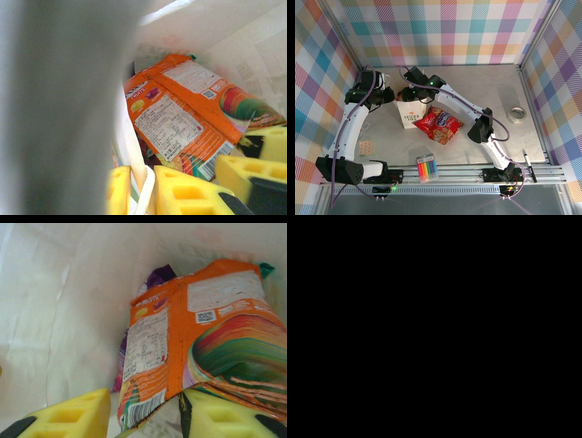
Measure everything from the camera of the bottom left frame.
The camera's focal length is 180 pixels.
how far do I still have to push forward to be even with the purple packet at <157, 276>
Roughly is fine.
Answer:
14 centimeters in the pointing direction.
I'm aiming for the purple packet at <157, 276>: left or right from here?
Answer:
Going by the photo, right.
